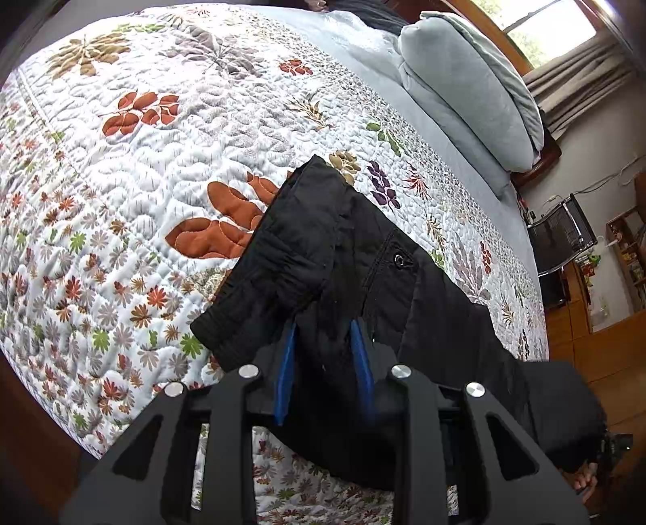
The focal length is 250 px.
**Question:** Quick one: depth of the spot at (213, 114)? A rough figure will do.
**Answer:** 205 millimeters

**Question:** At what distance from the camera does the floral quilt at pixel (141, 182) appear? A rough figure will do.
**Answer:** 141 millimeters

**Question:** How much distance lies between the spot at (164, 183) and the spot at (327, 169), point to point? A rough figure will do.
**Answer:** 135 millimeters

